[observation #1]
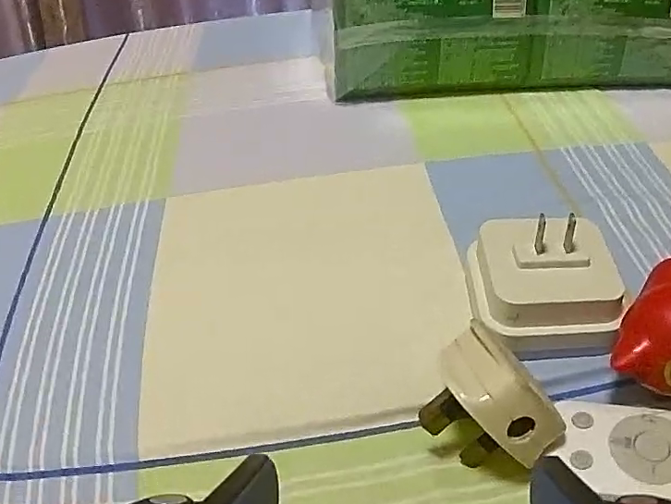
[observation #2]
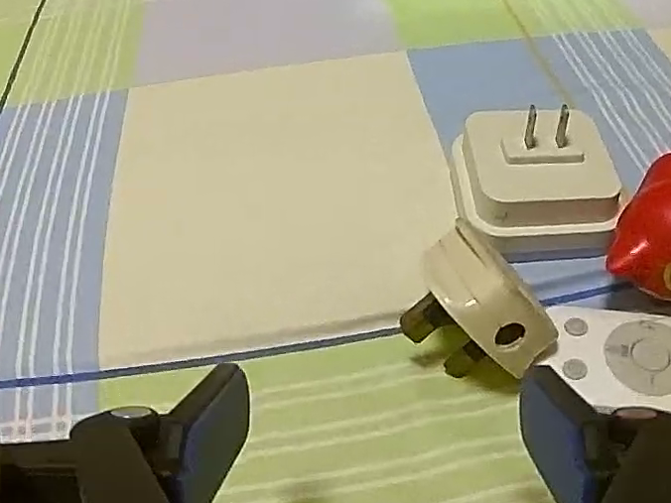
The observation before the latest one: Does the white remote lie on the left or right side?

Right

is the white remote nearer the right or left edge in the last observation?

Right

